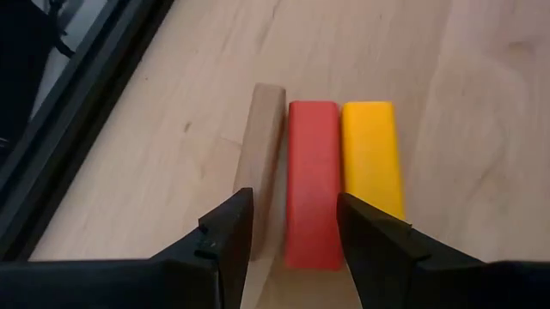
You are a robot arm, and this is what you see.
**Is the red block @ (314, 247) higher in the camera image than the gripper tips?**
no

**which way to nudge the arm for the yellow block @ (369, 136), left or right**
right

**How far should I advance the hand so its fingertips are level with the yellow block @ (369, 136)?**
2.1cm

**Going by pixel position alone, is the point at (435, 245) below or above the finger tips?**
below

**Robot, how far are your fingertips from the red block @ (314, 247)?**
1.7cm

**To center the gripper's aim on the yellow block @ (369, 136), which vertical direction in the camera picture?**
up

